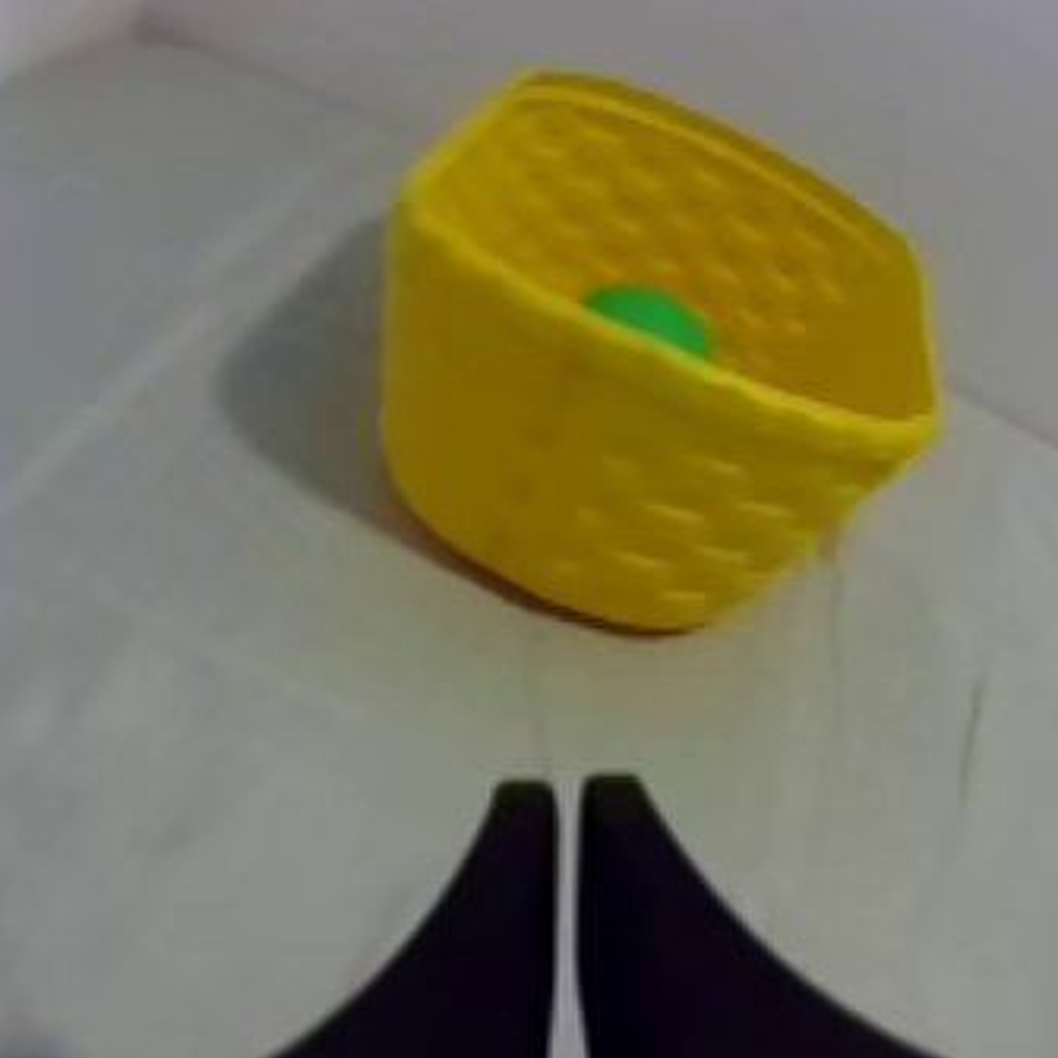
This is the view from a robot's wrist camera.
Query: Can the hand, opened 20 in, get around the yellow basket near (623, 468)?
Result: Yes.
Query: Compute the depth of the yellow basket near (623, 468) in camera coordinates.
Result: The camera is 0.383 m from the yellow basket near (623, 468).
